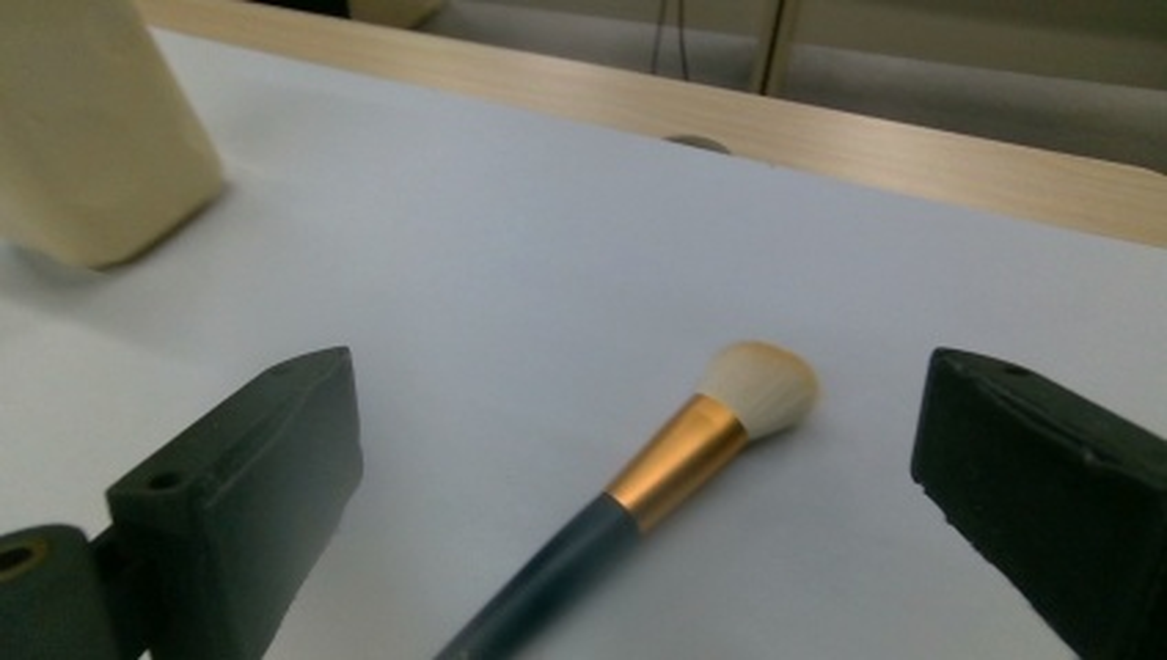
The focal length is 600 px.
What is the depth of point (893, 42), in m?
1.200
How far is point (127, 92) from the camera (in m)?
0.235
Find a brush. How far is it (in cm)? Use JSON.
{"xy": [755, 394], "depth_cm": 18.8}
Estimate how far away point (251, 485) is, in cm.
6.4
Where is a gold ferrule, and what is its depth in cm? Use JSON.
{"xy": [703, 435], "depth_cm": 18.2}
